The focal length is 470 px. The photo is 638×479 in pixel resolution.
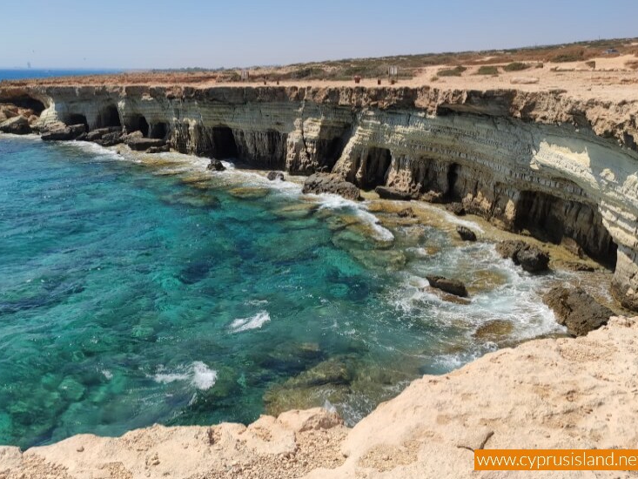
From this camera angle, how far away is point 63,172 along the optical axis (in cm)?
3430

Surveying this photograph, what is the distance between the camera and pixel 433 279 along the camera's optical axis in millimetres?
17288

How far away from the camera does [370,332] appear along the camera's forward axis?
1490 cm

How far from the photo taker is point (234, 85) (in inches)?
1440

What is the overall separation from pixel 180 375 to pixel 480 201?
1688 cm

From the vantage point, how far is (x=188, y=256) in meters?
20.5

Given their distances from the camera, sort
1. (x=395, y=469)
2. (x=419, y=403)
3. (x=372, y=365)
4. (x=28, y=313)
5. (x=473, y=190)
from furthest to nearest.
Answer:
1. (x=473, y=190)
2. (x=28, y=313)
3. (x=372, y=365)
4. (x=419, y=403)
5. (x=395, y=469)

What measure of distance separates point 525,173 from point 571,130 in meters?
3.01

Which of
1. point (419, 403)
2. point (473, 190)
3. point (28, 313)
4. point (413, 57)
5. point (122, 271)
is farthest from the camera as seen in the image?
point (413, 57)

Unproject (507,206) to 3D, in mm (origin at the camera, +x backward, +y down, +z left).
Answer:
(-21892, -1485, -8573)

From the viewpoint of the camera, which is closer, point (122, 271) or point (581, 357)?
point (581, 357)

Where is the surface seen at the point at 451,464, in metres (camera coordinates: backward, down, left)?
(-7.04, 3.31, -1.94)

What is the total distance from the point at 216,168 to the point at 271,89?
695cm

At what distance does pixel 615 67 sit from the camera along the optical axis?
31.4 metres

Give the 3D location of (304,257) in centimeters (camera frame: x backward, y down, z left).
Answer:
(-2038, 77, 65)

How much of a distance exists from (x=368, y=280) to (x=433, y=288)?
7.86 ft

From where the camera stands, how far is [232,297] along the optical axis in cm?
1712

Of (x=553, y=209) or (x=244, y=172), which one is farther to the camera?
(x=244, y=172)

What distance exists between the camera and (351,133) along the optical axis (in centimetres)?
2962

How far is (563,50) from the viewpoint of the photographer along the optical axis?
1972 inches

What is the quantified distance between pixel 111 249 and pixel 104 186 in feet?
37.6

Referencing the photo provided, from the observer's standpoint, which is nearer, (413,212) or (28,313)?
(28,313)

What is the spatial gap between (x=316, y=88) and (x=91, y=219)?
50.9ft
